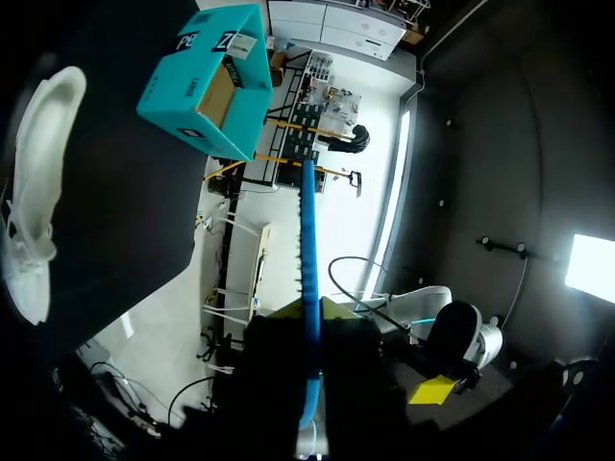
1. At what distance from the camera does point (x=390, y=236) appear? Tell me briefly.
About 2.9 m from the camera.
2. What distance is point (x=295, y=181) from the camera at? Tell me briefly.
I'd say 2.7 m.
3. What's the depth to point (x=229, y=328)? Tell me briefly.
Approximately 3.1 m.
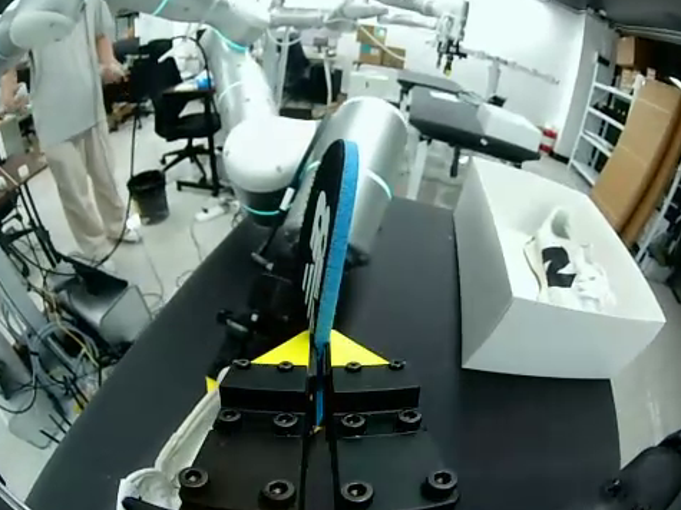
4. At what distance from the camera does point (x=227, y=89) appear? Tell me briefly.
About 0.5 m from the camera.
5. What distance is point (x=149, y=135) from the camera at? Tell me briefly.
I'd say 2.8 m.
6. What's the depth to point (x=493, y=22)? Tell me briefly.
Approximately 2.9 m.
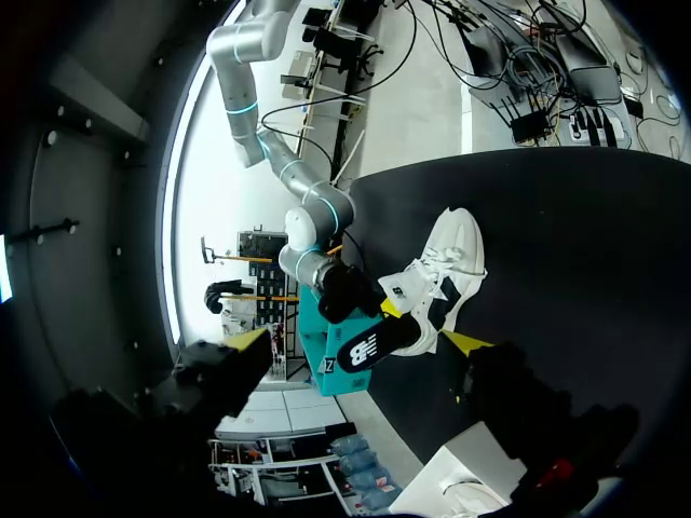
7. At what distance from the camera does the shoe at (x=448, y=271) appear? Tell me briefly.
About 0.3 m from the camera.
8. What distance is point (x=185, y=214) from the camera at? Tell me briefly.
I'd say 2.5 m.
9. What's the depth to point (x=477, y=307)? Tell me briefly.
Approximately 0.3 m.
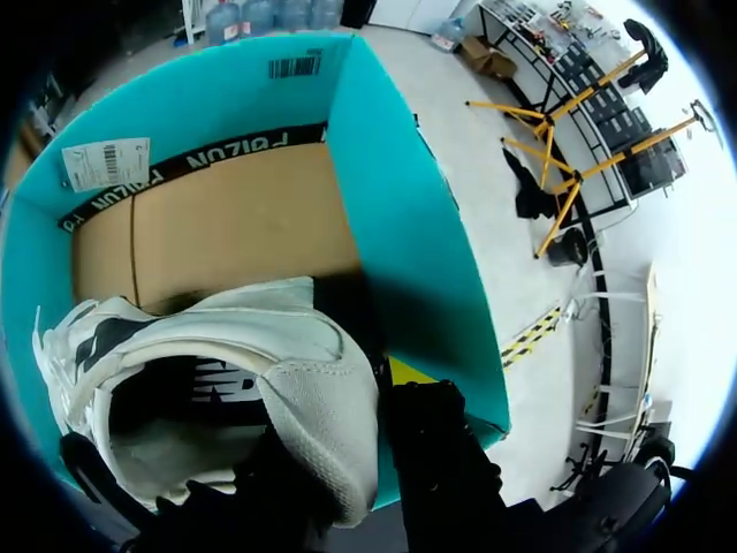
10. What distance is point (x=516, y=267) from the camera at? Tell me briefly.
I'd say 1.3 m.
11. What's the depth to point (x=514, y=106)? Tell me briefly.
Approximately 1.7 m.
